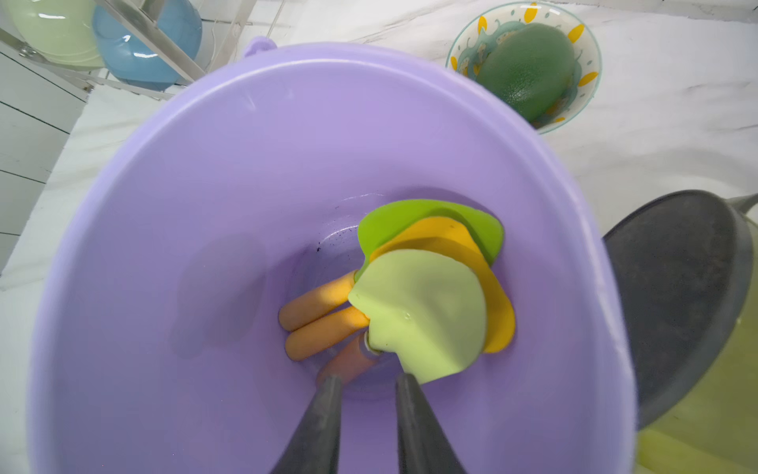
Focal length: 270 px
Hey, quick one: is the patterned bowl located at (588, 49) or the dark green fruit located at (530, 70) closer to the gripper's fingertips?
dark green fruit
Which direction, right or left, would a robot push the dark green fruit located at (530, 70) to get it to the lilac bucket located at (286, 66)?
left
gripper goes 100 millimeters forward, fingertips past the lilac bucket located at (286, 66)? Reply YES or NO.
YES
